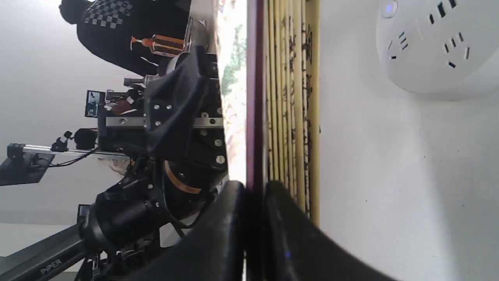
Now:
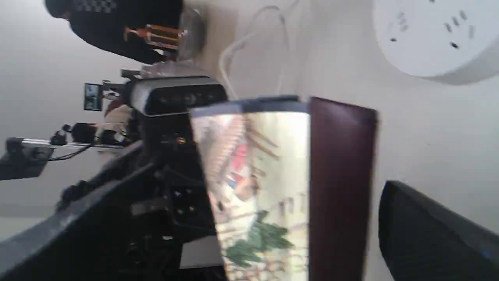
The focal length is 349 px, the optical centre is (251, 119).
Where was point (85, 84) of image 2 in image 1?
[88, 91]
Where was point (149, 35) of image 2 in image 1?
[154, 45]
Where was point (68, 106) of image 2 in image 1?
[70, 113]
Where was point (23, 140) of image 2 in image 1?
[25, 146]
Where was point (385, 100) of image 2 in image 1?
[385, 116]
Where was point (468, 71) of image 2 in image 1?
[465, 89]
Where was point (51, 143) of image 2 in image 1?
[52, 149]
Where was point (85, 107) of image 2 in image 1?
[85, 114]
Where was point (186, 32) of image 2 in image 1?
[191, 41]
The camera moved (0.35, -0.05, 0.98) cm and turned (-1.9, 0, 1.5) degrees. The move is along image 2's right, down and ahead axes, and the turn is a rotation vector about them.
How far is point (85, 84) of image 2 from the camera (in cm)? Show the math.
Same point in image 1: (88, 91)
Lens distortion: small
Corrected for the turn = (88, 91) rotated by (1.9, 0, -1.5) degrees = (87, 84)
Parallax in x = 87 - 85 = 2 px, too small to triangulate
Depth ~ 327.4 cm
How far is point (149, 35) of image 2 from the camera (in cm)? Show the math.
Same point in image 1: (154, 45)
Lens distortion: small
Corrected for the turn = (154, 45) rotated by (1.9, 0, -1.5) degrees = (151, 35)
Parallax in x = 151 - 149 = 2 px, too small to triangulate
Depth ~ 155.3 cm
